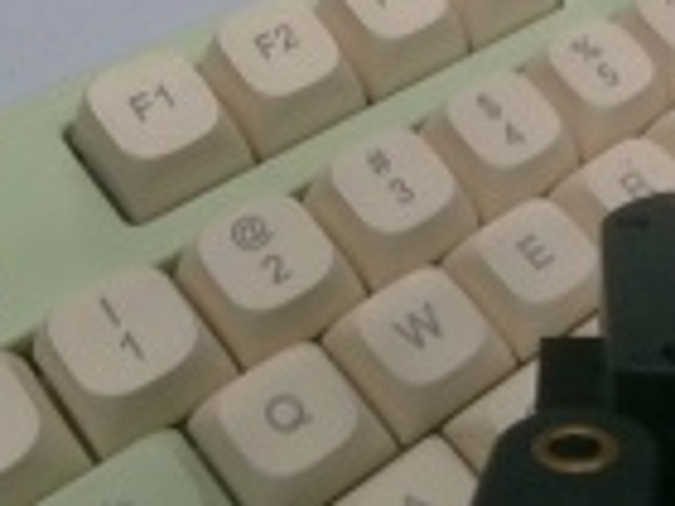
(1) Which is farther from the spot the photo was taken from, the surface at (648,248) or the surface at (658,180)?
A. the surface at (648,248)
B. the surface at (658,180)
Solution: B.
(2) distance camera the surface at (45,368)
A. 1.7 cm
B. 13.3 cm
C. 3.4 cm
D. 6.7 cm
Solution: B.
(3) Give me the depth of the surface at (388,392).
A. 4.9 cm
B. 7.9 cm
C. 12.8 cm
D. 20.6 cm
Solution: C.
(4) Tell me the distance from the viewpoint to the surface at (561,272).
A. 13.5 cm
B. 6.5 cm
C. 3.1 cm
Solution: A.
